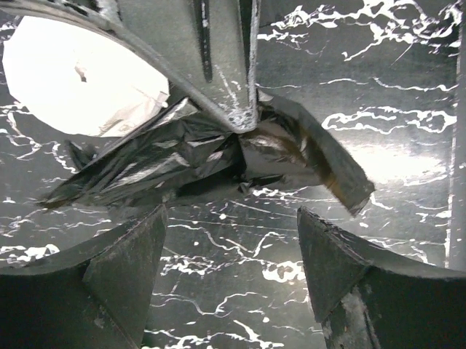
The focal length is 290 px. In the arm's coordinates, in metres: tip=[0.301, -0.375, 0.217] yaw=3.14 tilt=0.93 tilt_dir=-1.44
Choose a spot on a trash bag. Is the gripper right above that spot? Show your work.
Trash bag: pixel (180, 159)
Going straight down, the gripper lands at: (261, 201)
Gap right in the image ≈ -0.030 m
Gap up in the image ≈ 0.029 m
Image right, in the arm's axes = (cos(yaw), sin(yaw)) = (cos(3.14), sin(3.14)) = (-1.000, 0.002)
Image up, in the arm's axes = (-sin(yaw), cos(yaw)) = (-0.002, -1.000)
Move = gap right · image right + gap up · image up = -0.030 · (-1.000, 0.002) + 0.029 · (-0.002, -1.000) = (0.030, -0.029) m
Target = tip + move = (0.301, -0.375) + (0.030, -0.029) = (0.331, -0.404) m
Distance to move = √(0.030² + (-0.029)²) = 0.042 m
Lined up (within 0.02 m)? 0.042 ≥ 0.02, so no
